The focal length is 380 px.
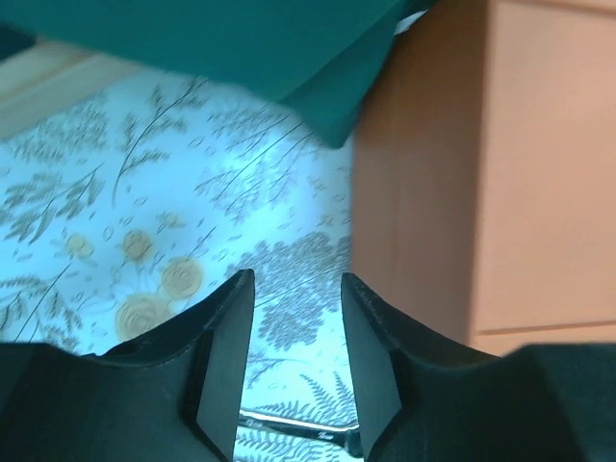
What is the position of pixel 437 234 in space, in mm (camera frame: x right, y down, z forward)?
(63, 0, 174)

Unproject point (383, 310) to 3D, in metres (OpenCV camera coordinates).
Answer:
(0.022, 0.020, 0.102)

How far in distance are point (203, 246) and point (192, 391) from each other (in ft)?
0.693

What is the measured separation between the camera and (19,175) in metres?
0.242

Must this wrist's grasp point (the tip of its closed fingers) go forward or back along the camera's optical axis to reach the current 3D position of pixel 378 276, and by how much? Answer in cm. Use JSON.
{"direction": "forward", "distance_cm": 9.0}

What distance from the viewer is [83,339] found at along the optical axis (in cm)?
26.1

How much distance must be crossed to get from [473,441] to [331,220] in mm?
249

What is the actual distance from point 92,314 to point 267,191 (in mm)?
149

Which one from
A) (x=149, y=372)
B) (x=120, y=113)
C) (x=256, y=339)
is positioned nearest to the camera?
(x=149, y=372)

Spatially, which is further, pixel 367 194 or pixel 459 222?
pixel 367 194

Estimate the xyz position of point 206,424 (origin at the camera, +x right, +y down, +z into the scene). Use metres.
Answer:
(-0.019, 0.039, 0.077)

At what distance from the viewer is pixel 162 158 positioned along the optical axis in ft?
0.852

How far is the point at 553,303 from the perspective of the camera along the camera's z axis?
0.537ft

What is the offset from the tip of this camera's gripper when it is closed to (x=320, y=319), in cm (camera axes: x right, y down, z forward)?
(1.8, 4.9, 14.9)

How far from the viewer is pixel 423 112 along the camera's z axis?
0.600 ft

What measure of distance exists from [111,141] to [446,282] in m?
0.225

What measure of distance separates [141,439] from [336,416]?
0.287 metres

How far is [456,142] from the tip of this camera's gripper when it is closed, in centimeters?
8.9

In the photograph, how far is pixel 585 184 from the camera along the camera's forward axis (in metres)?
0.162

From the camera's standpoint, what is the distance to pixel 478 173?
14.8cm

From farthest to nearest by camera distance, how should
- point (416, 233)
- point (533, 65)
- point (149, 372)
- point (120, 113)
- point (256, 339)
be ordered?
point (256, 339) > point (120, 113) > point (416, 233) > point (533, 65) > point (149, 372)

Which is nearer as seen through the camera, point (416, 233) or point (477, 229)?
point (477, 229)

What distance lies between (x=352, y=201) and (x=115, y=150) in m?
0.171

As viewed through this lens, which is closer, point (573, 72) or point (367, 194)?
point (573, 72)

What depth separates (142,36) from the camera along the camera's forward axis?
0.461 feet

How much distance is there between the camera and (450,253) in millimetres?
165

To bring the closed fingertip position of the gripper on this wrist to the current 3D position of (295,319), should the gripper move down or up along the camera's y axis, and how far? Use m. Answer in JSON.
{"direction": "down", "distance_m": 0.048}
